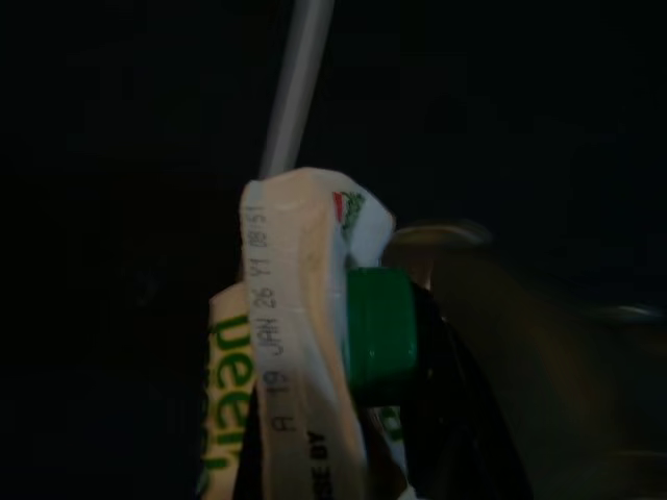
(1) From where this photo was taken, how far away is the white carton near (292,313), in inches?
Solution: 2.9 in from the camera.
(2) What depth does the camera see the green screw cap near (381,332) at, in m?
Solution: About 0.077 m from the camera.
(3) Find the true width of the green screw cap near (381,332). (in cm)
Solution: I'd estimate 1.3 cm.
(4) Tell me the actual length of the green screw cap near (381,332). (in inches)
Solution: About 1.0 in, I think.
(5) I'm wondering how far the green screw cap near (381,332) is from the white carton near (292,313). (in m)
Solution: That's roughly 0.017 m.
